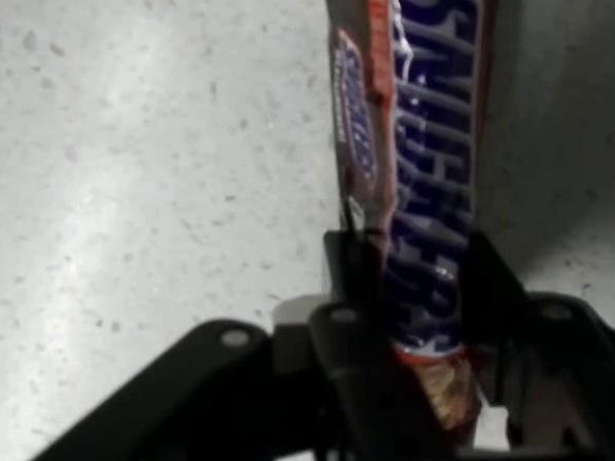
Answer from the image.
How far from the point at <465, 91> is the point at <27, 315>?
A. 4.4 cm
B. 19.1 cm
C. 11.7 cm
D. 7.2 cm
C
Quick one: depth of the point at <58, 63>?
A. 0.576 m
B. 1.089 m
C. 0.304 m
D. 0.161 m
D
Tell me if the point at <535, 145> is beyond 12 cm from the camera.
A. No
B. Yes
B
